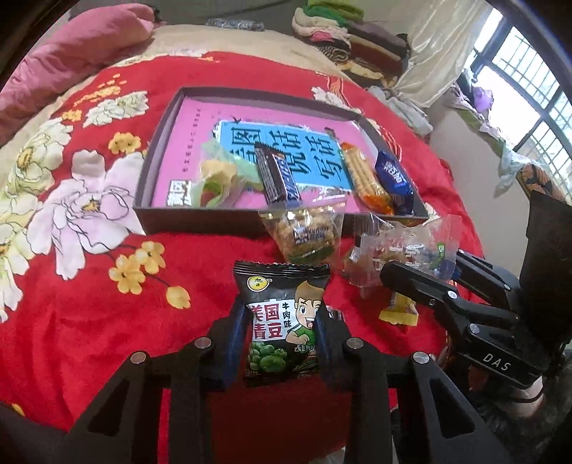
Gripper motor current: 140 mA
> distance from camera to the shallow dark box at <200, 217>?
Maybe 5.9 inches.
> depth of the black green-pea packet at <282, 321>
Roughly 3.9 inches.
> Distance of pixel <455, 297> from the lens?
Pixel <455, 297> sits about 3.8 inches away.
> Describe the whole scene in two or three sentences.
A bed or similar surface is covered with a red cloth printed with white and yellow flowers, and a shallow box with a pink and blue inside sits on it holding several packets. More packets lie in front of the box, close to a black mechanical gripper. Behind are a pile of folded fabric and a window with a grille and a pale curtain.
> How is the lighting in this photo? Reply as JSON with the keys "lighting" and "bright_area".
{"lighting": "bright enough to see clearly", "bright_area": "window at the upper right"}
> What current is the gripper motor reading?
140 mA
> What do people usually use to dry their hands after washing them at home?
A towel
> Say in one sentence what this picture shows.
A black gripper is near a black snack packet on a red floral bedspread, with more packets around it and in a shallow dark-sided box.
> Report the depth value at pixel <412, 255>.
Depth: 4.7 inches.
